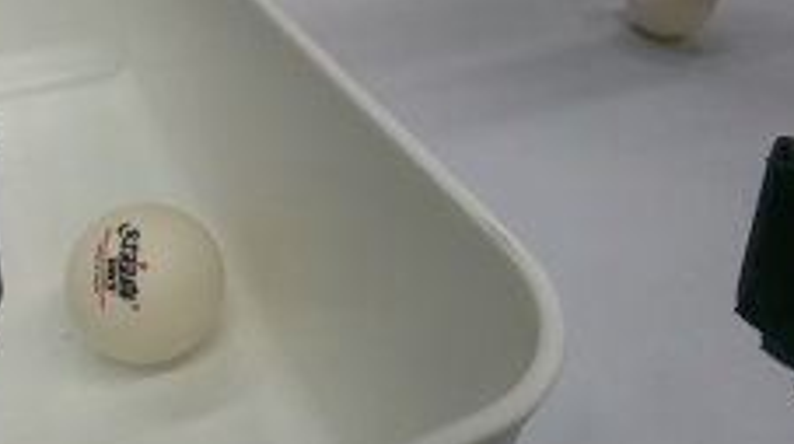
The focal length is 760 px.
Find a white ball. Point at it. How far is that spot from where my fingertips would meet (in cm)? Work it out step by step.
Where the fingertips would meet: at (362, 183), depth: about 11.4 cm
White ball: at (145, 270), depth: about 18.1 cm
Ahead = object depth - fingertip depth = 18.1 - 11.4 = 6.7 cm
Right of the fingertips: about -4.6 cm
Down from the fingertips: about 2.5 cm
Straight-line distance = sqrt(ahead^2 + right^2 + down^2) = sqrt(6.7^2 + (-4.6)^2 + 2.5^2) = 8.5 cm
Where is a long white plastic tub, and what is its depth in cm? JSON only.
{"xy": [89, 40], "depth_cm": 32.3}
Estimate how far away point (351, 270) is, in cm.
15.4
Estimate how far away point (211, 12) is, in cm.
20.3
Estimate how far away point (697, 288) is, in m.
0.234
